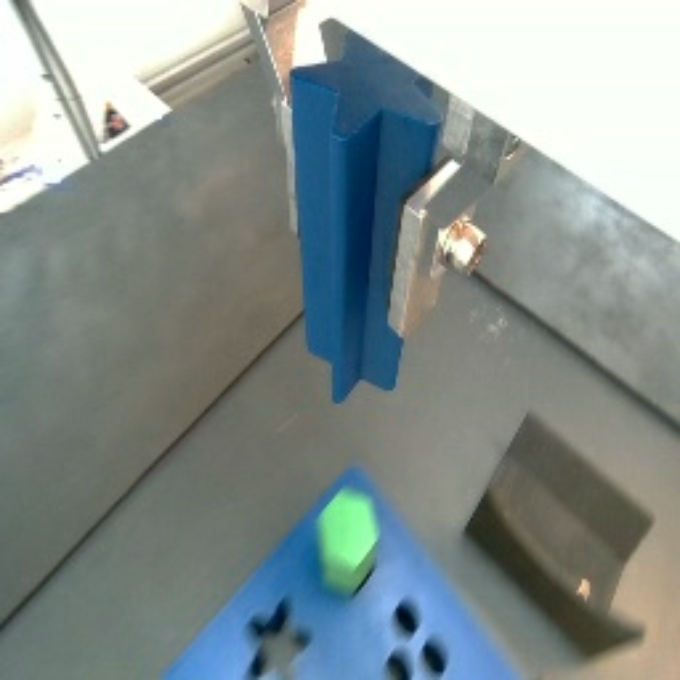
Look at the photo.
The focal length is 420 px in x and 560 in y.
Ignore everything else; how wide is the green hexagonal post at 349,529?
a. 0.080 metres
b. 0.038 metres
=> b
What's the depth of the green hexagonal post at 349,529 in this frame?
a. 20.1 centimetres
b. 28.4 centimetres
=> b
